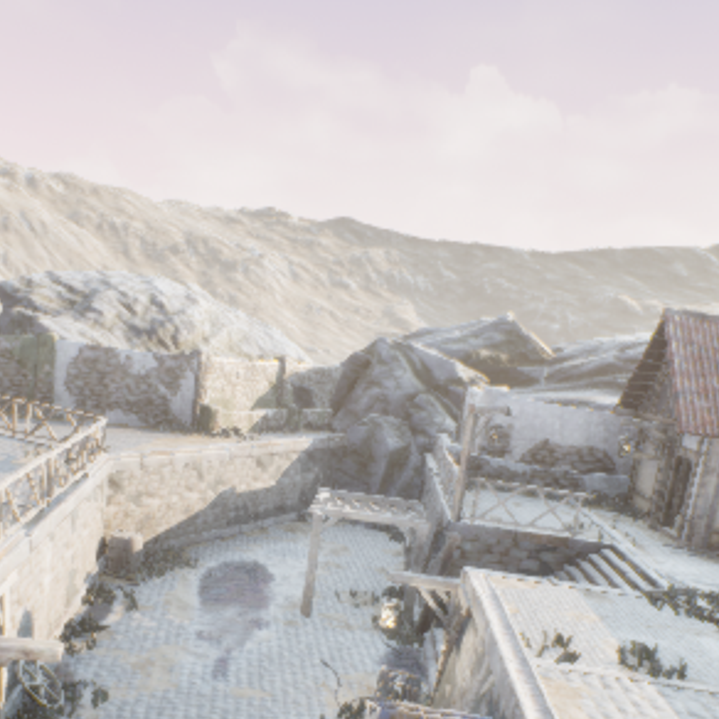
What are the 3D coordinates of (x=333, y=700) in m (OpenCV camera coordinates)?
(-0.53, 7.25, 15.67)

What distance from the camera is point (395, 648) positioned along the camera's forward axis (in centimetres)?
1906

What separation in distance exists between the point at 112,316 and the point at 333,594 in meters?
21.1

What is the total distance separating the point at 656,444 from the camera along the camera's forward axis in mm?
22705

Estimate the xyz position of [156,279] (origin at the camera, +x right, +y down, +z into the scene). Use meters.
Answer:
(-11.75, -4.22, 45.80)

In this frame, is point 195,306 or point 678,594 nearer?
point 678,594

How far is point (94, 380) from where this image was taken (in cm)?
3060

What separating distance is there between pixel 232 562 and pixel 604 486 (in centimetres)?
1237

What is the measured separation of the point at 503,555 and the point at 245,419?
612 inches

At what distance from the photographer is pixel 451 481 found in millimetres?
22527

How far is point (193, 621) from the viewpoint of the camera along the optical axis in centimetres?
1901

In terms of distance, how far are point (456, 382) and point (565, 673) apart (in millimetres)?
26863

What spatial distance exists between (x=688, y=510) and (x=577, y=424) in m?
6.22

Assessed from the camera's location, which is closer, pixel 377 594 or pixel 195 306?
pixel 377 594

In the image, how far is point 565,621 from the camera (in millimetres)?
13085

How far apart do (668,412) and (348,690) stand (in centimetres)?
1260

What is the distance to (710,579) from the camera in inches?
690

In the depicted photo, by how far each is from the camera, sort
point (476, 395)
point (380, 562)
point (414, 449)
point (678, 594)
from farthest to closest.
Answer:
1. point (414, 449)
2. point (476, 395)
3. point (380, 562)
4. point (678, 594)

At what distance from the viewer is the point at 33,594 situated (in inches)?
566

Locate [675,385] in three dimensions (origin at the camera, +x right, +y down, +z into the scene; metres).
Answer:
(8.02, 0.91, 21.43)

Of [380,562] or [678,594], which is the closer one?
[678,594]

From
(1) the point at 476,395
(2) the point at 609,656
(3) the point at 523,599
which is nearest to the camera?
(2) the point at 609,656

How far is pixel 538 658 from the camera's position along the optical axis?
1101 cm
